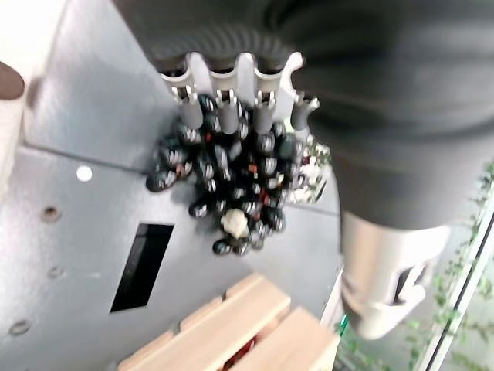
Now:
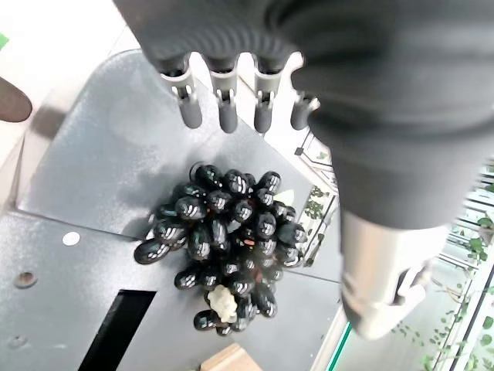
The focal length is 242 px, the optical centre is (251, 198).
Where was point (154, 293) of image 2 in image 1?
[172, 226]
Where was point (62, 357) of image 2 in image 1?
[99, 285]
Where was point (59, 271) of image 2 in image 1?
[80, 205]
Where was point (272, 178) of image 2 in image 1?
hidden
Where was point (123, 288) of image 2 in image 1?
[142, 222]
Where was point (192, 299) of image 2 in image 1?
[208, 233]
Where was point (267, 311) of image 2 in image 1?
[277, 226]
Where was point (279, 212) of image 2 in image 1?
[277, 130]
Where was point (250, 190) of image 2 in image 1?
[246, 113]
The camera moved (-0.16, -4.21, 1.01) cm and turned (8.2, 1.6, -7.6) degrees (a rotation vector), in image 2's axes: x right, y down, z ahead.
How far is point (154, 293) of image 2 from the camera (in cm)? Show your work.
In image 1: (172, 226)
Lens distortion: small
Without the rotation = (172, 226) rotated by (-8.2, -1.6, 7.6) degrees = (157, 251)
Shift in y = 251 - 293 = -42 px
Pixels from centre = 251 - 198 = 53 px
Depth = (focal length * move down - pixels from centre * move ahead) / shift = (242 * (-4.21) - 53 * 1.01) / (-42) = (-1018.82 - 53.53) / (-42) = -1072.35 / (-42) = 25.5 cm
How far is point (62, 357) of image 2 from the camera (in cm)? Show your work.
In image 1: (99, 285)
Lens distortion: small
Without the rotation = (99, 285) rotated by (-8.2, -1.6, 7.6) degrees = (66, 305)
Shift in y = 305 - 357 = -52 px
Pixels from centre = 305 - 198 = 107 px
Depth = (focal length * move down - pixels from centre * move ahead) / shift = (242 * (-4.21) - 107 * 1.01) / (-52) = (-1018.82 - 108.07) / (-52) = -1126.89 / (-52) = 21.7 cm
